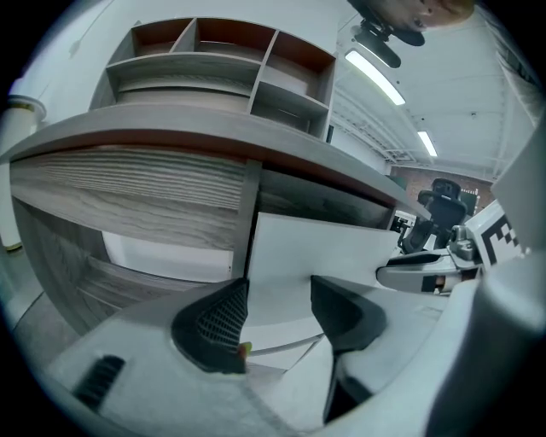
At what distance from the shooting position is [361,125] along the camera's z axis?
2.636 m

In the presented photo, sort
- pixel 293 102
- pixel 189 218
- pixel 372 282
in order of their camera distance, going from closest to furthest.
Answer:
pixel 189 218 < pixel 372 282 < pixel 293 102

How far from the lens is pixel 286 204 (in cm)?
11.7

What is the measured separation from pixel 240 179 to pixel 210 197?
0.024 m

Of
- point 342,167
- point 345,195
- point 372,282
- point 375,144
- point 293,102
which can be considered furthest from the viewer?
point 375,144

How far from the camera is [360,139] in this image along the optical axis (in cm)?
313.8

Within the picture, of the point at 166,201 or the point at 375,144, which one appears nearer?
the point at 166,201

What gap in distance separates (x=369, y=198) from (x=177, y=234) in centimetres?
20.5

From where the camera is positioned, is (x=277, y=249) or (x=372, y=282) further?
(x=372, y=282)

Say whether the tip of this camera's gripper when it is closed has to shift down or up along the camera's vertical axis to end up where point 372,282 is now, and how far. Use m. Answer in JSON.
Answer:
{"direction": "down", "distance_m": 0.044}

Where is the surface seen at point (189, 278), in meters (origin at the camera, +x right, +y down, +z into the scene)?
(-0.299, 0.219, 0.371)

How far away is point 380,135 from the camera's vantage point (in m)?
2.618

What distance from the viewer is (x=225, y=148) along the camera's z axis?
62 millimetres

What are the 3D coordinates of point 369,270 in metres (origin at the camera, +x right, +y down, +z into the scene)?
(0.116, 0.068, 0.133)

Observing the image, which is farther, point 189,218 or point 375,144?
point 375,144

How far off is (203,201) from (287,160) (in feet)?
0.203

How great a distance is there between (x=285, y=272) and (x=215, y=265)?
1.252 feet

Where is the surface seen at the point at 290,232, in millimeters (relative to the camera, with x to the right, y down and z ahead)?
(9, 11, 83)

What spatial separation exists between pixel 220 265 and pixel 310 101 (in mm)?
611

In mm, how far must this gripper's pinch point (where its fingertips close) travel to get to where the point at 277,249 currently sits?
40

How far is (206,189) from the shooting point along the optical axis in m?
0.080

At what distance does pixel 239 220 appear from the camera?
94 millimetres

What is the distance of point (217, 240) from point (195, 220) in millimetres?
23

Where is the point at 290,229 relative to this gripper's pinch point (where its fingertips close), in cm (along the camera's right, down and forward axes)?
(0.1, -4.5, -2.8)

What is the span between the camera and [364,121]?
93.23 inches

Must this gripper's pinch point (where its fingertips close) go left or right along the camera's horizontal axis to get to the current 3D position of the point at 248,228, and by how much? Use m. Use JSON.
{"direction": "left", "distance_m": 0.029}

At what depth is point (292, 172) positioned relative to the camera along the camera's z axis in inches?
4.03
